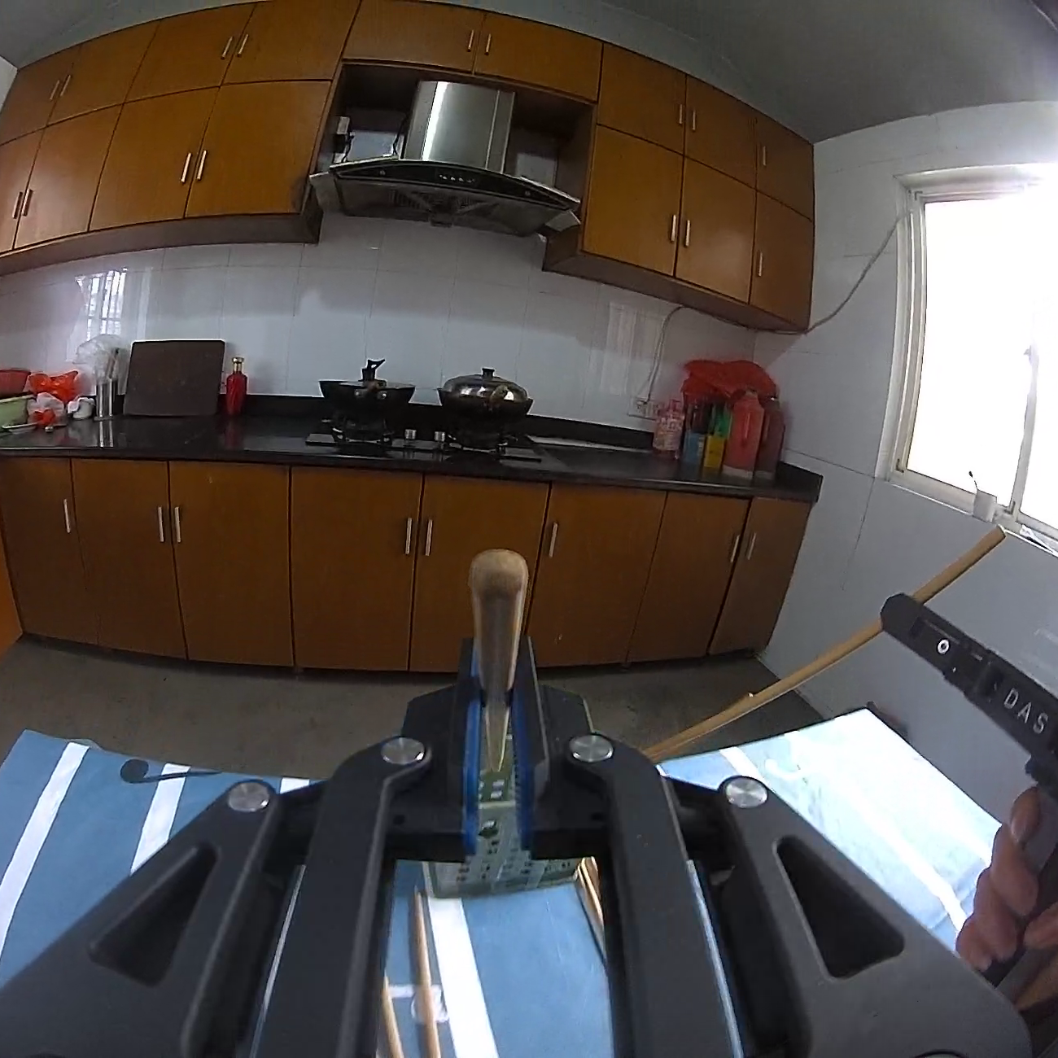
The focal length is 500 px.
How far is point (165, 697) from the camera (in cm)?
126.8
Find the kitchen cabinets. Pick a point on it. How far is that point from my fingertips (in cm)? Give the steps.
Where the fingertips would meet: at (494, 661), depth ≈ 13.1 cm
Kitchen cabinets: at (349, 561), depth ≈ 142.2 cm
Ahead = object depth - fingertip depth = 142.2 - 13.1 = 129.1 cm
Right of the fingertips ≈ -42.7 cm
Down from the fingertips ≈ 5.5 cm
Total distance = sqrt(ahead^2 + right^2 + down^2) = sqrt(129.1^2 + (-42.7)^2 + 5.5^2) = 136.1 cm
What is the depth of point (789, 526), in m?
1.762
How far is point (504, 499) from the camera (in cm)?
146.7
